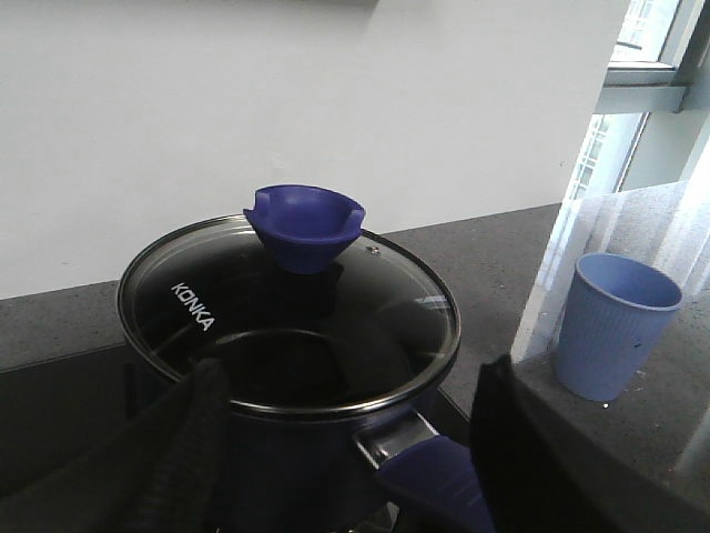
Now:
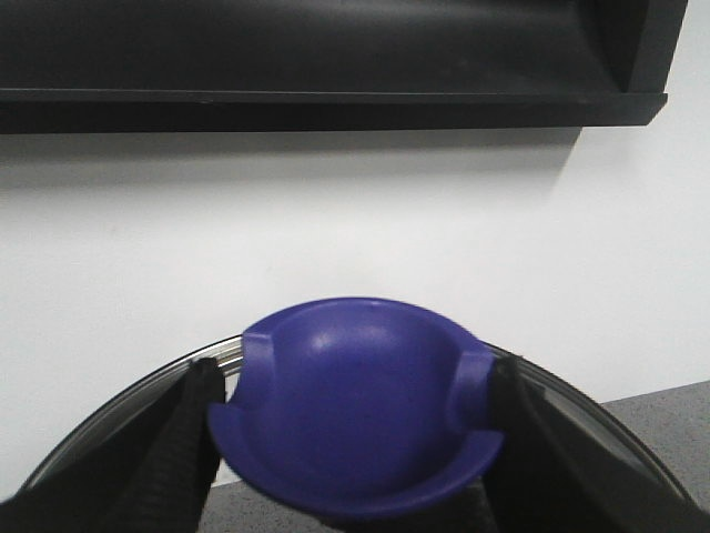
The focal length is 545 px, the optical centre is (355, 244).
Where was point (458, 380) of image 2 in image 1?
moved
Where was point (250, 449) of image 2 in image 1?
on the gripper
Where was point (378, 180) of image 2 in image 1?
out of view
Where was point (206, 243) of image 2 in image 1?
[19, 31]
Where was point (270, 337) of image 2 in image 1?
moved
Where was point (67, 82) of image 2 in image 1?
out of view
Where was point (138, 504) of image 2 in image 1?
on the gripper
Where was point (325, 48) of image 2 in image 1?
out of view
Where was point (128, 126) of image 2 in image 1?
out of view
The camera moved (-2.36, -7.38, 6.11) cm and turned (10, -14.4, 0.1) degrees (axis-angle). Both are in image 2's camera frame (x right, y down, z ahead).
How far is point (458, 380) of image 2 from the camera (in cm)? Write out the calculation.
In image 1: it moved, so can't triangulate
Depth ≈ 11.3 cm
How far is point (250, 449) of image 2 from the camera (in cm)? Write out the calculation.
In image 1: it moves with the camera, so can't triangulate
Depth ≈ 9.7 cm
